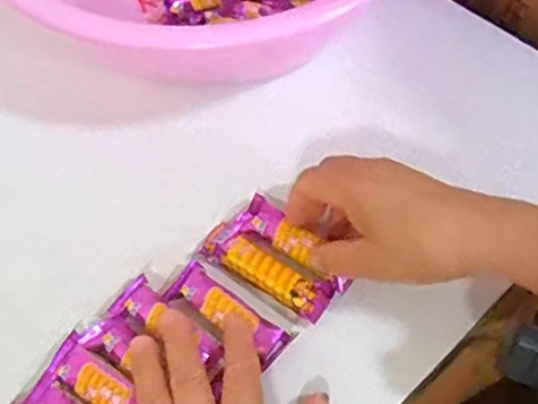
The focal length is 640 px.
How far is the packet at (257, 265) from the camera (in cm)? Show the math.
Edge pixels: (209, 233), (326, 310)
Actual size ≈ 9.1 cm
Size in the image = √((326 − 209)² + (310 − 233)²) = 140 px
Distance = focal length × actual size / size in the image = 640 × 9.1 / 140 = 41.6 cm
